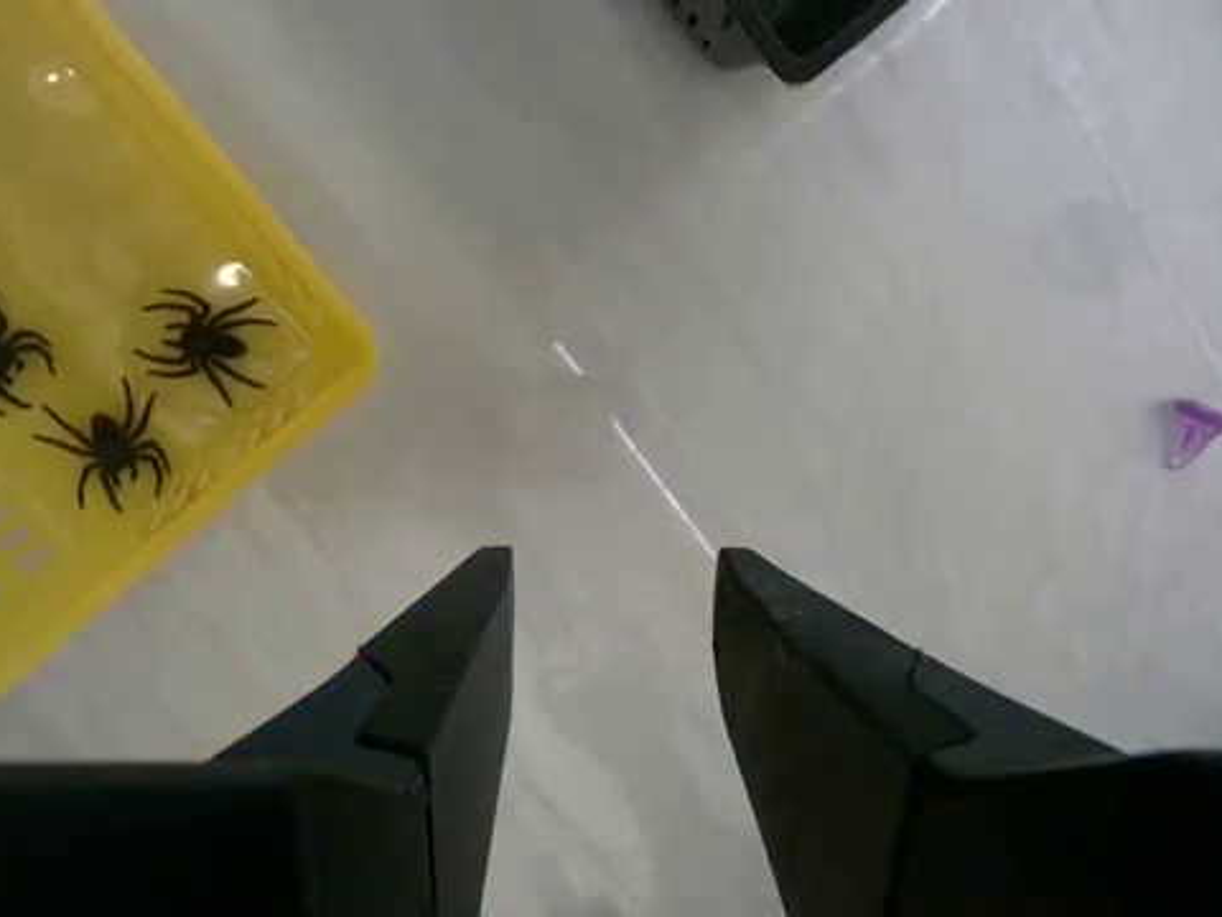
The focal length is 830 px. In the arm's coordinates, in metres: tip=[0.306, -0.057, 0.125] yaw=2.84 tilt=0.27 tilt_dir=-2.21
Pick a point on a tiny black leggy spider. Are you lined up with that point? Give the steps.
Tiny black leggy spider: at (113, 444)
Going straight down, the gripper lands at: (547, 471)
Error right in the picture ≈ -0.115 m
Error up in the picture ≈ 0.009 m
Picture right, in the arm's axes = (cos(yaw), sin(yaw)) = (cos(2.84), sin(2.84)) = (-0.955, 0.297)
Picture up, in the arm's axes = (-sin(yaw), cos(yaw)) = (-0.297, -0.955)
Move = error right × picture right + error up × picture up = -0.115 × (-0.955, 0.297) + 0.009 × (-0.297, -0.955) = (0.107, -0.043) m
Goal = tip + move = (0.306, -0.057) + (0.107, -0.043) = (0.413, -0.100) m
Length of the move = √(0.107² + (-0.043)²) = 0.115 m
Lined up (within 0.02 m)? 0.115 ≥ 0.02, so no
